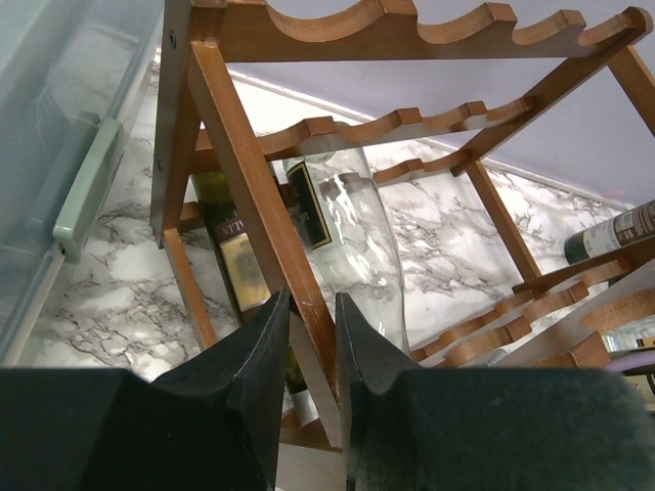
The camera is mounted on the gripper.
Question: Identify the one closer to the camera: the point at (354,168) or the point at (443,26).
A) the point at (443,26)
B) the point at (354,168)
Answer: A

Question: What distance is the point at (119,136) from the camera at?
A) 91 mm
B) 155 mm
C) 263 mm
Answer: C

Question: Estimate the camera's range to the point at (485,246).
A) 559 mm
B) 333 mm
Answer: A

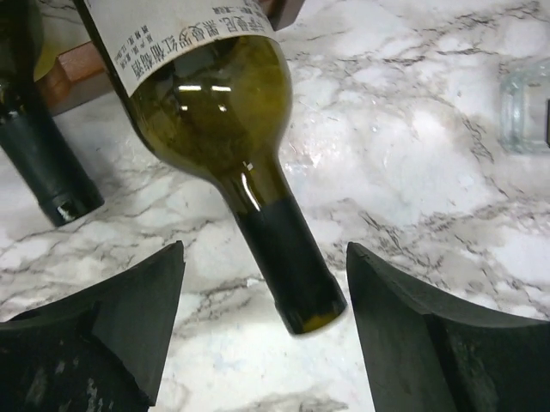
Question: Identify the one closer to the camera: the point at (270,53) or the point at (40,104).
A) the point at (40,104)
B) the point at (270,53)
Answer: B

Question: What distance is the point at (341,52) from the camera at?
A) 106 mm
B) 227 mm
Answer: B

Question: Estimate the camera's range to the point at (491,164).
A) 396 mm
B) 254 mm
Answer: B

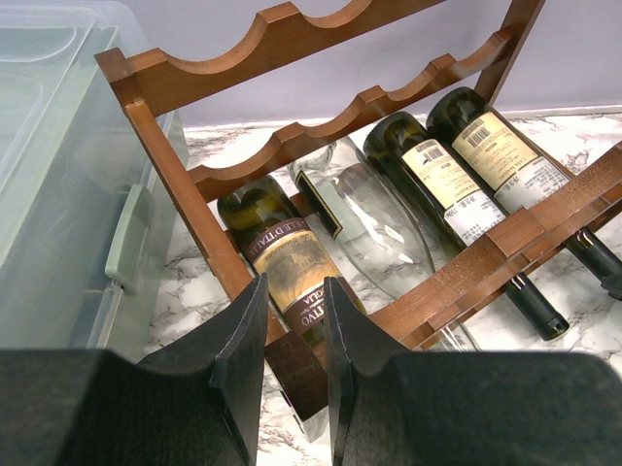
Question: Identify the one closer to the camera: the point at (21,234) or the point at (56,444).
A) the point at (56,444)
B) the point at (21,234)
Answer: A

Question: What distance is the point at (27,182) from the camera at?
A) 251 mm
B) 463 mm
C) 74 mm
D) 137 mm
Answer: A

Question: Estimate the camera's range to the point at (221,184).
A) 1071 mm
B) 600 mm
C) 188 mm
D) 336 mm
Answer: D

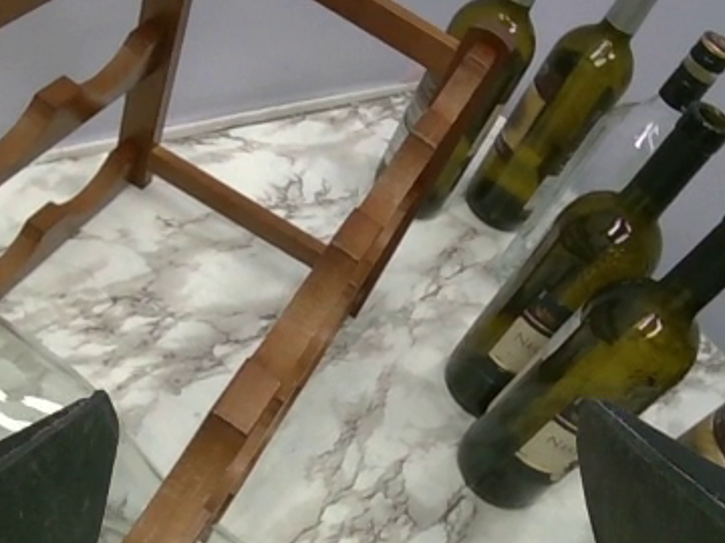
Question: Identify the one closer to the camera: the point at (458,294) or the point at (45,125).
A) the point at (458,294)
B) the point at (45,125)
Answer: B

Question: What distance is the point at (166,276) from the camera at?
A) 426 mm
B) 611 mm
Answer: B

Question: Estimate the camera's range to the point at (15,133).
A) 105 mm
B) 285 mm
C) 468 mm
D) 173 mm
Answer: C

